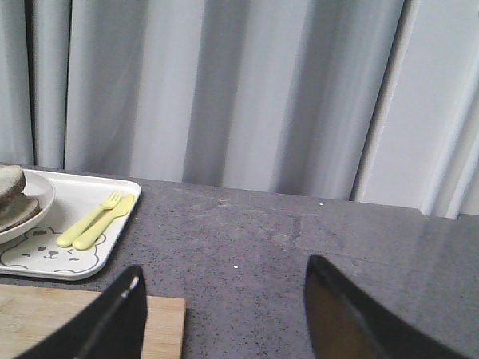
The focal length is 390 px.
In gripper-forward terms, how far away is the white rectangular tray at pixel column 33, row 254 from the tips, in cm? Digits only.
32.3
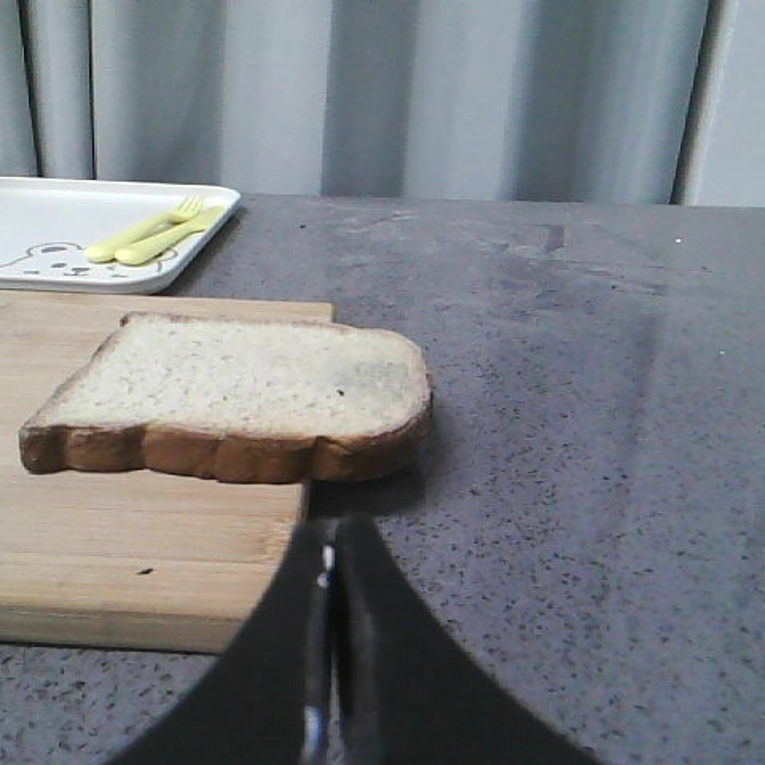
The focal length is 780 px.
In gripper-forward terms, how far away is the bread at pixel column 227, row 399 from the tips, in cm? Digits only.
16.7
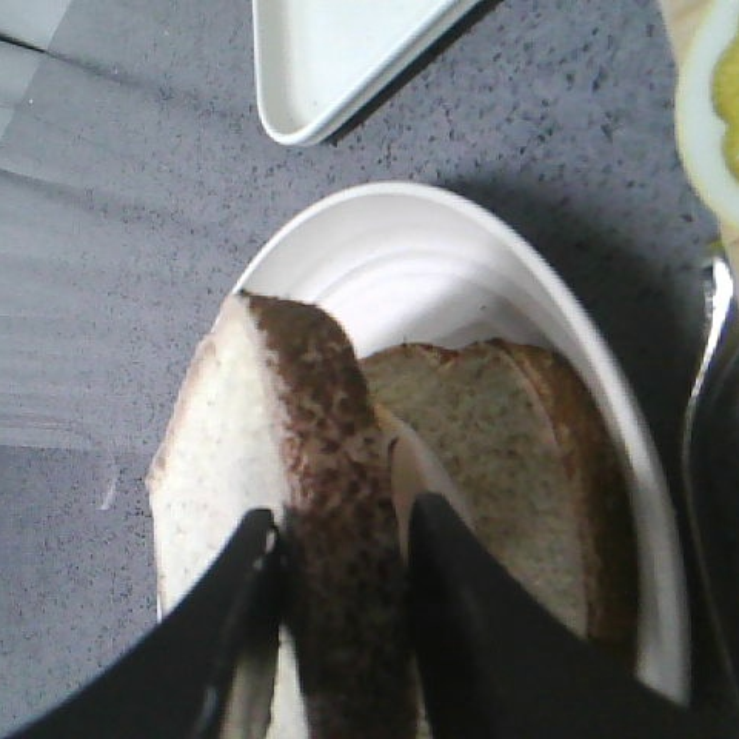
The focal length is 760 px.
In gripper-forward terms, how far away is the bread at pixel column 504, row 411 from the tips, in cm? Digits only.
4.6
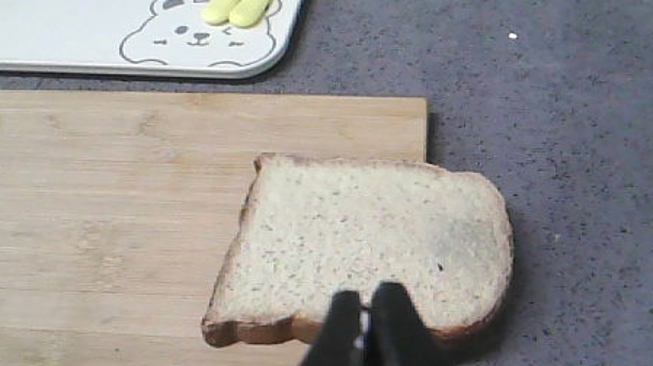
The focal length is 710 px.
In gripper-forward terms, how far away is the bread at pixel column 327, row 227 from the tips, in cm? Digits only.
22.3
